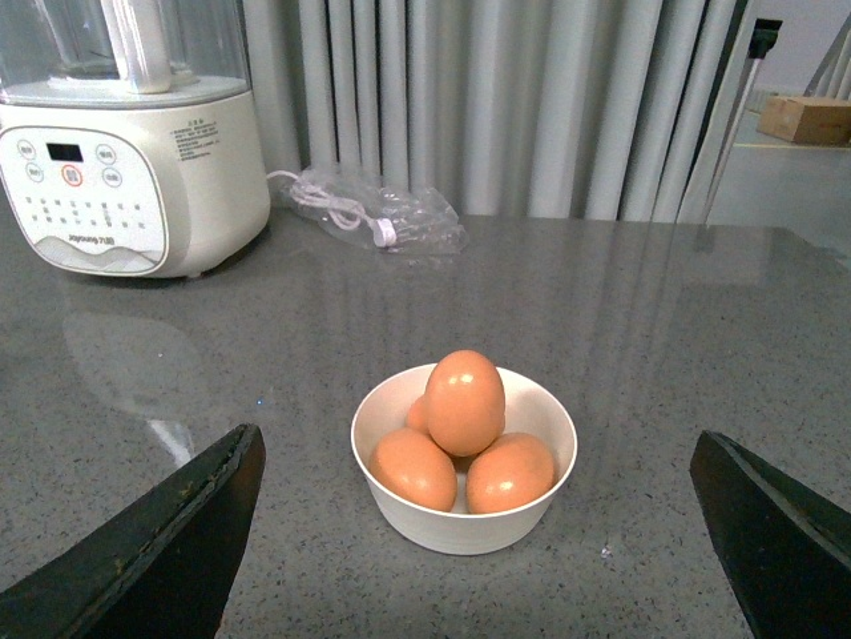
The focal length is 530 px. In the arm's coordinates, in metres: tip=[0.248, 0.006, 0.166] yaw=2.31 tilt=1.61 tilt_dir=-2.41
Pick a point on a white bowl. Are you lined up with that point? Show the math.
White bowl: at (459, 526)
Where the gripper would land, going straight down: below the picture
Error right in the picture ≈ 0.004 m
Error up in the picture ≈ 0.092 m
Picture right, in the arm's axes = (cos(yaw), sin(yaw)) = (cos(2.31), sin(2.31)) = (-0.674, 0.739)
Picture up, in the arm's axes = (-sin(yaw), cos(yaw)) = (-0.739, -0.674)
Move = error right × picture right + error up × picture up = 0.004 × (-0.674, 0.739) + 0.092 × (-0.739, -0.674) = (-0.071, -0.059) m
Goal = tip + move = (0.248, 0.006) + (-0.071, -0.059) = (0.177, -0.053) m
Distance to move = √((-0.071)² + (-0.059)²) = 0.092 m
Lined up (within 0.02 m)? 0.092 ≥ 0.02, so no
